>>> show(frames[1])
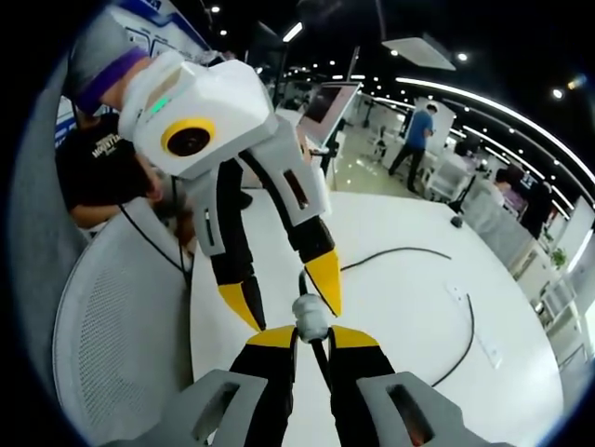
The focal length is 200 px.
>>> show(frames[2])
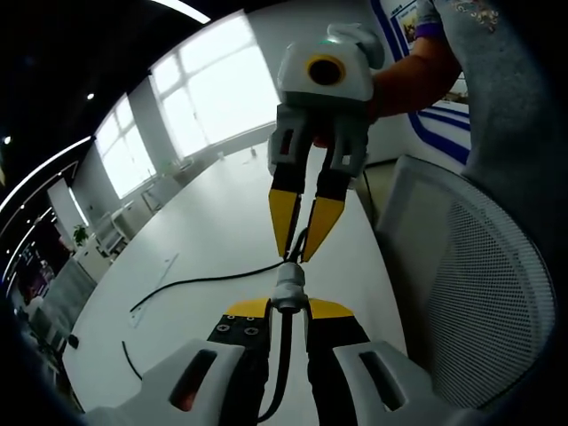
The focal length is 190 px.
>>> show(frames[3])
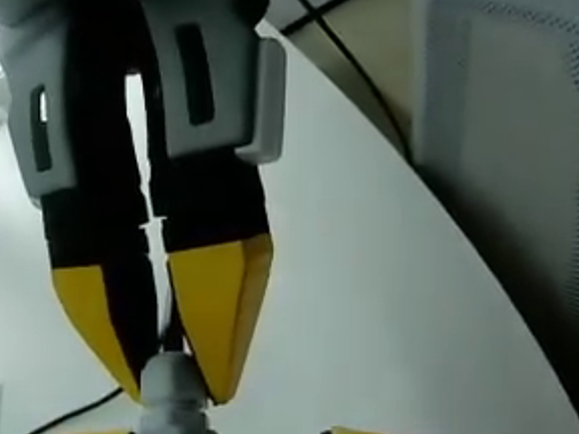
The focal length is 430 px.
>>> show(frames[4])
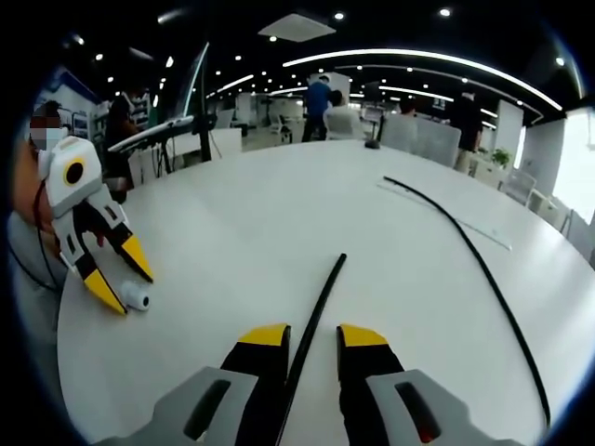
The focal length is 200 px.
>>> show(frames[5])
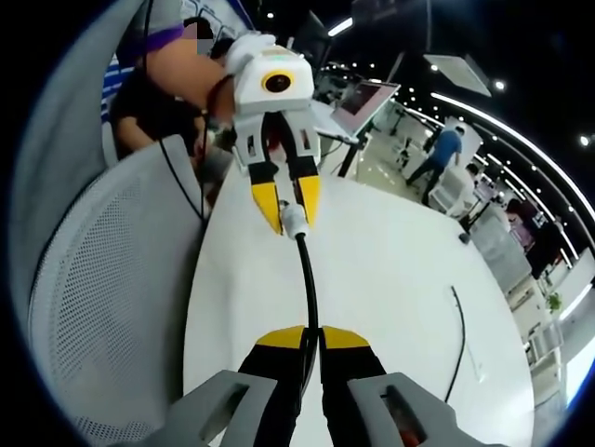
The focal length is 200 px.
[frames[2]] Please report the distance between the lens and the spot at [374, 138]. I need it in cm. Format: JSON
{"answer_cm": 218.7}
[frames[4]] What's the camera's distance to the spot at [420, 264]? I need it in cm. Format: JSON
{"answer_cm": 18.2}
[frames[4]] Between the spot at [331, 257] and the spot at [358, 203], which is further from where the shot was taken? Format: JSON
{"answer": "spot at [358, 203]"}
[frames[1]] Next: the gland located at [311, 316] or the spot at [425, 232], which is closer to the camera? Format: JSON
{"answer": "gland located at [311, 316]"}
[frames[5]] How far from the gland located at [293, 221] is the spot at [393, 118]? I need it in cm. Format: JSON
{"answer_cm": 612.1}
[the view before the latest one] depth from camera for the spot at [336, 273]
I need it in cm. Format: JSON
{"answer_cm": 16.6}
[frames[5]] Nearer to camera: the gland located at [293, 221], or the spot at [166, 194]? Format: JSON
{"answer": "gland located at [293, 221]"}
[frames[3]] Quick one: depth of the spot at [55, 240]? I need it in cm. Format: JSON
{"answer_cm": 11.2}
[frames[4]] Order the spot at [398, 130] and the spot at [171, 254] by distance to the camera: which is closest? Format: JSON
{"answer": "spot at [171, 254]"}
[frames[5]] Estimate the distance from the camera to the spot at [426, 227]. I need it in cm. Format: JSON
{"answer_cm": 65.8}
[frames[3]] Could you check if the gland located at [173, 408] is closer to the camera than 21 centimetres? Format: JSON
{"answer": true}
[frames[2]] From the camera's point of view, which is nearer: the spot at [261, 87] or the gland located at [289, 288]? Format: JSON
{"answer": "gland located at [289, 288]"}
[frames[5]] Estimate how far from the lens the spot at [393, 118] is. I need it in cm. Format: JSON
{"answer_cm": 464.6}
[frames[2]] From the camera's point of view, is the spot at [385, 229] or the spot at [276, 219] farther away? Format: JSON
{"answer": "spot at [385, 229]"}
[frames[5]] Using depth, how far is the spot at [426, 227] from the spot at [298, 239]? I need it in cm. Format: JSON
{"answer_cm": 68.8}
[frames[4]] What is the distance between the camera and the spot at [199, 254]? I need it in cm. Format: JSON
{"answer_cm": 18.6}
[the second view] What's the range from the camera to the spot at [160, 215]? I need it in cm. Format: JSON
{"answer_cm": 101.3}
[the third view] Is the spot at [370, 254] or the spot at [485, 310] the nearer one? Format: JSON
{"answer": "spot at [485, 310]"}
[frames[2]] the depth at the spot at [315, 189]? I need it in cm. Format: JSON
{"answer_cm": 60.5}
